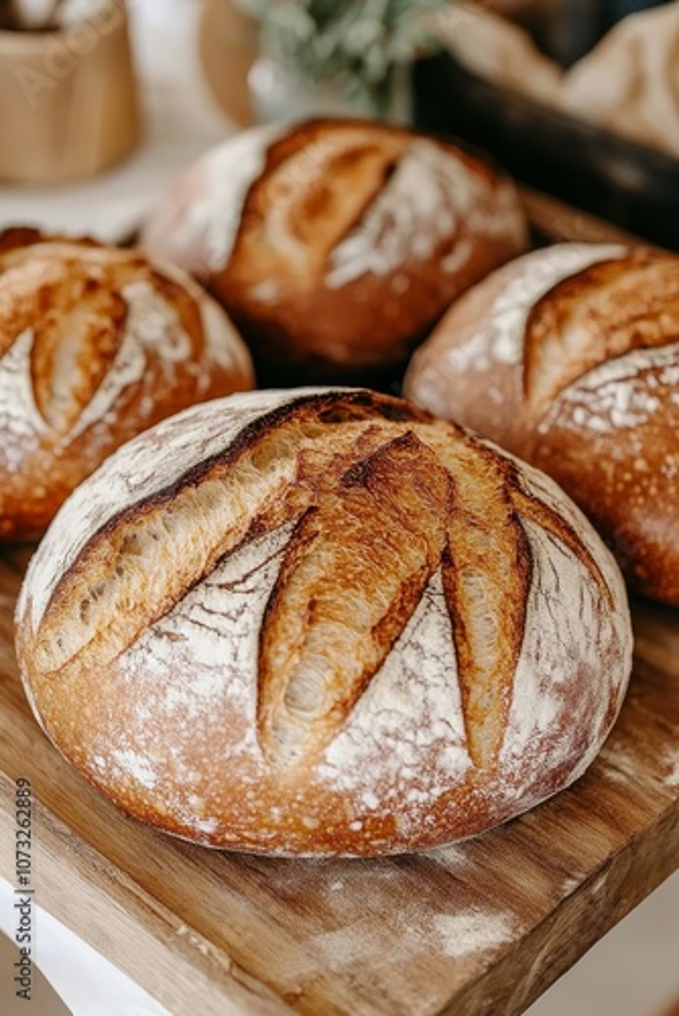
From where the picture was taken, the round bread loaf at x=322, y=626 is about 0.752m away.
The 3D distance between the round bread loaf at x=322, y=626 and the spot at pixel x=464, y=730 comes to 0.063m.
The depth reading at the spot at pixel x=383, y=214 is 1.008m.
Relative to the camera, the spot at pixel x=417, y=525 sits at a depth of 0.773m.
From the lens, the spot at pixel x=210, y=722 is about 0.744m away.
